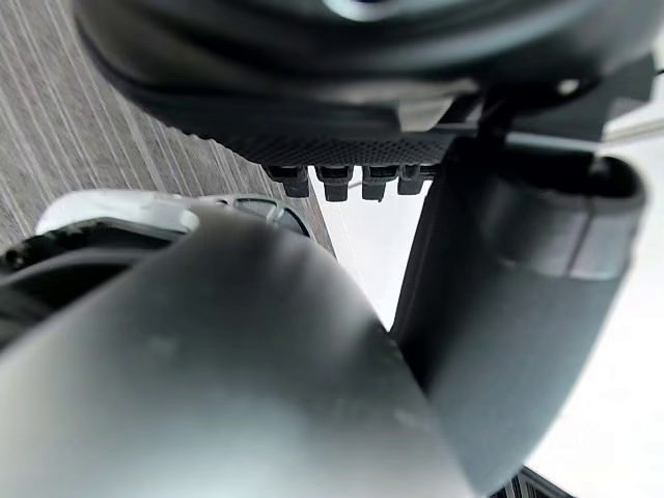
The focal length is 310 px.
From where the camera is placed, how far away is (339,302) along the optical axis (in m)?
0.076

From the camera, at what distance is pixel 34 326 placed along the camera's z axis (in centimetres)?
5.3

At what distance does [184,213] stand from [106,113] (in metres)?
0.611

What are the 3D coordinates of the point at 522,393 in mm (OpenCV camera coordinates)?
(29, 22, 50)

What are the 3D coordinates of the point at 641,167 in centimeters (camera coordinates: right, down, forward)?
(18.4, -5.8, 19.3)

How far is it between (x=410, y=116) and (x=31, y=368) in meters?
0.073

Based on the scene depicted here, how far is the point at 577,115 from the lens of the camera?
0.152 ft

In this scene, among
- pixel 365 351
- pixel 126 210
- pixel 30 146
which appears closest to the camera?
pixel 365 351

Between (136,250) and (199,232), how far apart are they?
0.108ft

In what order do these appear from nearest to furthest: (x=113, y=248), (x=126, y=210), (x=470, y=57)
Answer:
(x=470, y=57)
(x=113, y=248)
(x=126, y=210)

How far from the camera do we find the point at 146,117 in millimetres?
565

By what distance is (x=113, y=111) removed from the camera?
1.766 feet

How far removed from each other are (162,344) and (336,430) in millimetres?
34

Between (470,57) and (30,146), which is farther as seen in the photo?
(30,146)

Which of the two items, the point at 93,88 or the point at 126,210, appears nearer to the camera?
the point at 126,210

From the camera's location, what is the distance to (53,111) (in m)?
0.500

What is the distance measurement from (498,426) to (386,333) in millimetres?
28

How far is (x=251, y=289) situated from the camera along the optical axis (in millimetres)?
73

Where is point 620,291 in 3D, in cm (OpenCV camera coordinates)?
(20.2, 2.3, 22.8)

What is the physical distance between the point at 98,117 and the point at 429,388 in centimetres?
70.2

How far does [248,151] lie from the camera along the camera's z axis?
7.0 centimetres

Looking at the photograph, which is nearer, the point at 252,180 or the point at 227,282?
the point at 227,282

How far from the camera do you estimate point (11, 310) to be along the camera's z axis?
5.5 cm
